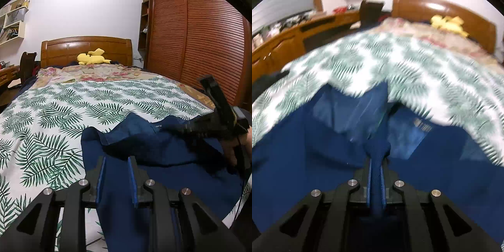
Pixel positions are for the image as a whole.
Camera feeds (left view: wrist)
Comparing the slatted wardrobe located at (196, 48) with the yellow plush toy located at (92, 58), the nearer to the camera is the slatted wardrobe.
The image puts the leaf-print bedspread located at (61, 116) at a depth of 383 mm.
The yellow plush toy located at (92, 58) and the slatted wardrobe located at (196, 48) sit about 1297 mm from each other.
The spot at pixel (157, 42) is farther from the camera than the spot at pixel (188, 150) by 1076 mm.
